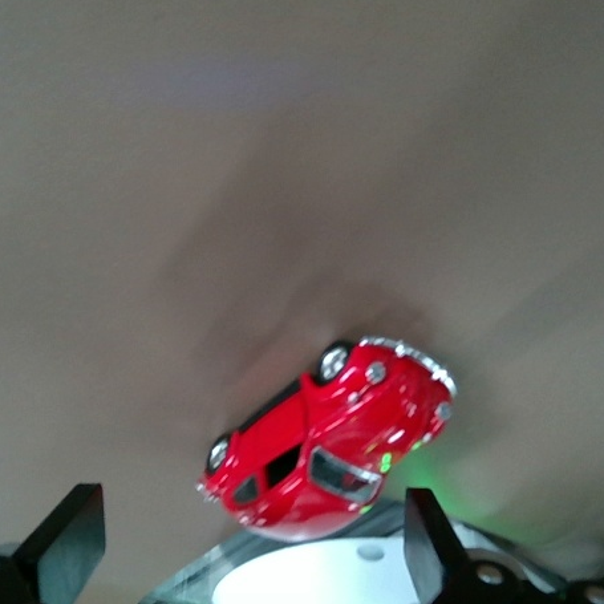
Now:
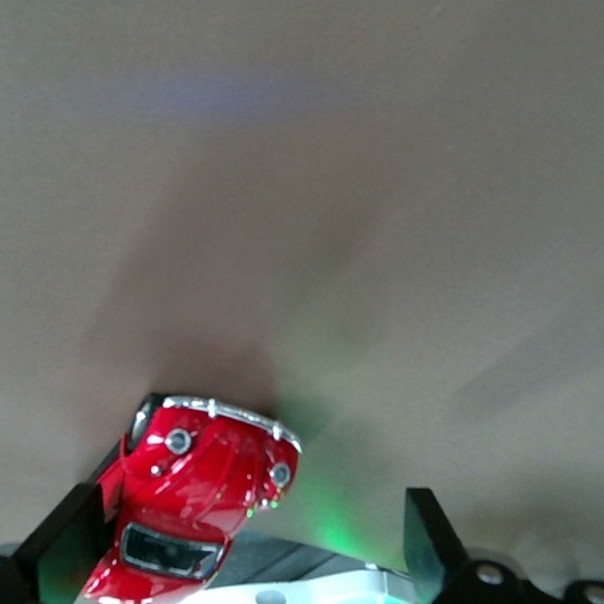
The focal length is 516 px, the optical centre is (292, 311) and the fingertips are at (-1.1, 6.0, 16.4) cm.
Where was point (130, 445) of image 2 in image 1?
[323, 379]
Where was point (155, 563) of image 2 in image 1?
[330, 485]
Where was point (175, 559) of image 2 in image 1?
[345, 484]
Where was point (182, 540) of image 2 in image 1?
[352, 468]
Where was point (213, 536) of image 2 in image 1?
[375, 468]
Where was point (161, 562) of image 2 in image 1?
[334, 485]
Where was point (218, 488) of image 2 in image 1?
[393, 422]
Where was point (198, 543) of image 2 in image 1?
[363, 472]
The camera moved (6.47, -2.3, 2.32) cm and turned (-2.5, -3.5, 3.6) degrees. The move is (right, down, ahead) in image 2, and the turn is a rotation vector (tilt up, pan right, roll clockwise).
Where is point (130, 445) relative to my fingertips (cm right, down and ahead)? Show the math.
In image 1: (323, 379)
Lens distortion: small
Corrected for the turn = (323, 379) rotated by (2.5, 3.5, -3.6) degrees = (358, 353)
Shift in x = 358 − 130 = 228 px
Pixels from centre = 358 − 292 = 66 px
Depth = (focal length × move right − pixels from centre × move ahead) ÷ shift = (516 × 6.47 − 66 × 2.32) ÷ 228 = (3338.52 − 153.12) ÷ 228 = 3185.4 ÷ 228 = 14.0 cm
Right of the camera = (x − centre x) × depth ÷ focal length = (130 − 292) × 14.0 ÷ 516 = -4.4 cm
Down from the camera = (y − centre y) × depth ÷ focal length = (445 − 311) × 14.0 ÷ 516 = 3.6 cm
Offset = (right, down, depth) − fingertips = (-4.4, 3.6, 14.0) − (-1.1, 6.0, 16.4) = (-3.3, -2.4, -2.4) cm
Between the fingers? no
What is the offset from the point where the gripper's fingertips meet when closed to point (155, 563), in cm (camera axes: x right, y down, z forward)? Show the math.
In image 1: (330, 485)
Lens distortion: small
Corrected for the turn = (330, 485) rotated by (2.5, 3.5, -3.6) degrees = (371, 458)
Shift in x = 371 − 155 = 216 px
Pixels from centre = 371 − 292 = 79 px
Depth = (focal length × move right − pixels from centre × move ahead) ÷ shift = (516 × 6.47 − 79 × 2.32) ÷ 216 = (3338.52 − 183.28) ÷ 216 = 3155.24 ÷ 216 = 14.6 cm
Right of the camera = (x − centre x) × depth ÷ focal length = (155 − 292) × 14.6 ÷ 516 = -3.9 cm
Down from the camera = (y − centre y) × depth ÷ focal length = (563 − 311) × 14.6 ÷ 516 = 7.1 cm
Offset = (right, down, depth) − fingertips = (-3.9, 7.1, 14.6) − (-1.1, 6.0, 16.4) = (-2.8, 1.1, -1.8) cm
Between the fingers? maybe
